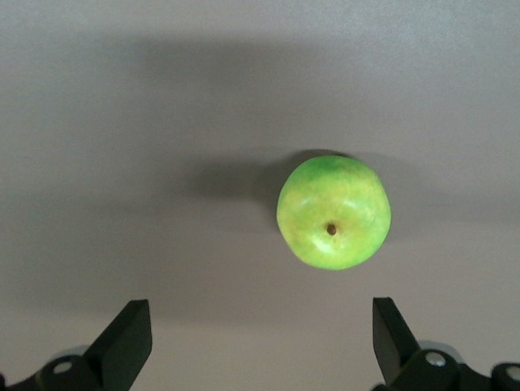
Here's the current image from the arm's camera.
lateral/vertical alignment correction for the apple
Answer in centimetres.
right: 4.3 cm; up: 1.9 cm

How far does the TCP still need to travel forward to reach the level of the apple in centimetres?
about 8.8 cm

